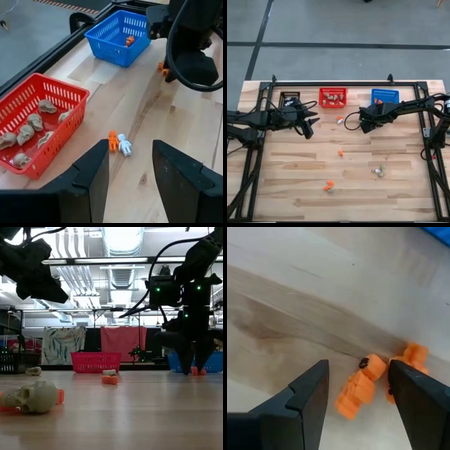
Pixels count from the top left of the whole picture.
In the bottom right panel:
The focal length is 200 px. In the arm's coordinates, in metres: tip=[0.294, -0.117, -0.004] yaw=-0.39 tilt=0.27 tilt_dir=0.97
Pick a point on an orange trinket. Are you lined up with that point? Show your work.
Orange trinket: pixel (359, 389)
Where the gripper would land: (365, 371)
Error right in the picture: about -0.005 m
Error up in the picture: about -0.007 m
Picture right, in the arm's axes = (cos(yaw), sin(yaw)) = (cos(-0.39), sin(-0.39)) = (0.925, -0.380)
Picture up, in the arm's axes = (-sin(yaw), cos(yaw)) = (0.380, 0.925)
Move = error right * picture right + error up * picture up = -0.005 * (0.925, -0.380) + (-0.007) * (0.380, 0.925) = (-0.007, -0.005) m
Goal = tip + move = (0.294, -0.117) + (-0.007, -0.005) = (0.287, -0.122) m
Length of the move = sqrt((-0.007)^2 + (-0.005)^2) = 0.009 m
Lined up (within 0.02 m)? 0.009 < 0.02, so yes
